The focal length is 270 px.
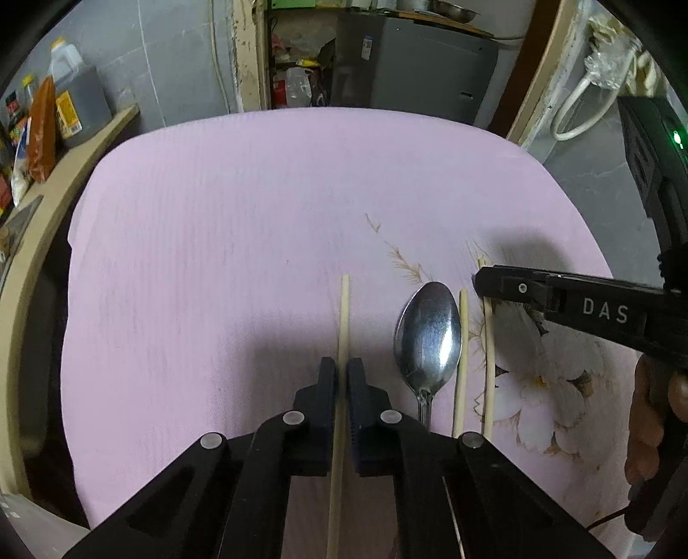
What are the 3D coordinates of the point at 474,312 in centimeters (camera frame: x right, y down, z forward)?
(8.1, 0.8, 14.4)

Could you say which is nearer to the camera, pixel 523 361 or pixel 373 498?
pixel 373 498

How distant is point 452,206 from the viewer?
0.587 feet

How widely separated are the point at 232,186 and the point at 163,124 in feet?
1.458

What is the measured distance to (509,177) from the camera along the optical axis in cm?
20.5

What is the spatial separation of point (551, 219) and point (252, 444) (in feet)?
0.970

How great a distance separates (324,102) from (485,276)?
1.492 meters

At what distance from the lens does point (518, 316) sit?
0.145m

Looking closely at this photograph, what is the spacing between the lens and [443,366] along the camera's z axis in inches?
4.59

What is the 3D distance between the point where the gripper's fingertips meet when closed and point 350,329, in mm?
21

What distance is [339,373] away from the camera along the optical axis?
0.121 meters

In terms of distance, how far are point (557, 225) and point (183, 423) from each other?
33.6 cm

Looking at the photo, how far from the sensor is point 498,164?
20.9cm

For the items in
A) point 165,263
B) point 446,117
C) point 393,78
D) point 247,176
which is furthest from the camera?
point 446,117

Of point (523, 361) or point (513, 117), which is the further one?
point (513, 117)

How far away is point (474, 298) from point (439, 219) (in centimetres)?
6.2

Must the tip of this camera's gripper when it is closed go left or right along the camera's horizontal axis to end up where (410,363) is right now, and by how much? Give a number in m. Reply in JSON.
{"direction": "right", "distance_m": 0.033}

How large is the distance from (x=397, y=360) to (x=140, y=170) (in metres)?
0.230

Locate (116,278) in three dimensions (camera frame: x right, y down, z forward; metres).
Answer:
(-0.135, -0.013, 0.117)

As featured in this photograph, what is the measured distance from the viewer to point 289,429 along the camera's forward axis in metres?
0.071

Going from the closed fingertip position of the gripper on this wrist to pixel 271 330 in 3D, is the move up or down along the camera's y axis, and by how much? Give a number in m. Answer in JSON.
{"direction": "up", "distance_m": 0.019}

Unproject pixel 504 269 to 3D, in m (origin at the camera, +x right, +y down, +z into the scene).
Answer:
(0.093, -0.017, 0.128)

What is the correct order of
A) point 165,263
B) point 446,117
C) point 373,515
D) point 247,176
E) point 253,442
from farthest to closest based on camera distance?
1. point 446,117
2. point 247,176
3. point 165,263
4. point 373,515
5. point 253,442

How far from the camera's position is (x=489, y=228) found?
176 millimetres

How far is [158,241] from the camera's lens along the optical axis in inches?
5.12

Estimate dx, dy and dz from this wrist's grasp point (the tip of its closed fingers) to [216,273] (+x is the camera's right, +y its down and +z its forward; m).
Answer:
(-0.067, -0.049, 0.002)

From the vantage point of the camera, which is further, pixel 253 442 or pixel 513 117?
pixel 513 117
